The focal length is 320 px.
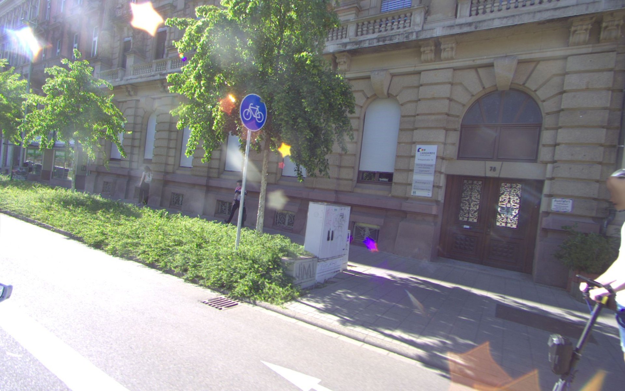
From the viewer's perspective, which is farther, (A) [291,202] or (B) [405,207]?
(A) [291,202]

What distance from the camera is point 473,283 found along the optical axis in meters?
7.17

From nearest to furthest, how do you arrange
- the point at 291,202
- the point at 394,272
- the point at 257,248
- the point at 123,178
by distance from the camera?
the point at 257,248, the point at 394,272, the point at 291,202, the point at 123,178

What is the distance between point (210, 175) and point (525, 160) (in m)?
12.1

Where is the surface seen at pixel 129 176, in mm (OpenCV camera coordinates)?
(-10533, -1514, 18315)

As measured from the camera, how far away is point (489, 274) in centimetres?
844

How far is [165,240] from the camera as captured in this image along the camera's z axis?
6.53 metres

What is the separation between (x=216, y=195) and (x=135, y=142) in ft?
24.5

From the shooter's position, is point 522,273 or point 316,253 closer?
point 316,253

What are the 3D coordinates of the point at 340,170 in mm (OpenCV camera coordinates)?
(936, -1121, 11236)

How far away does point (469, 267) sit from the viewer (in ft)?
29.4

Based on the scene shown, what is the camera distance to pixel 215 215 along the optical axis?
47.1 ft

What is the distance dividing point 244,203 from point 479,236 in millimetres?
8111

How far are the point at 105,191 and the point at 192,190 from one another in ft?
27.7

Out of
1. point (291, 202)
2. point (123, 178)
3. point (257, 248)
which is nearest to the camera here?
point (257, 248)

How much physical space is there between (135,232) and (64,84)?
8.07 m

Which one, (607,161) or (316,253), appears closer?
(316,253)

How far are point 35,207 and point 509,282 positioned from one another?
13265mm

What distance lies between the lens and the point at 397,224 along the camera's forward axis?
32.9 ft

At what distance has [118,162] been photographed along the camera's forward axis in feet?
65.7

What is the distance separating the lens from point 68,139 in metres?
12.0

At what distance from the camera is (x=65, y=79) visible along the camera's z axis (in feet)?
40.4

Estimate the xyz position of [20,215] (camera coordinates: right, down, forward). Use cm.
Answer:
(-884, 32, 969)
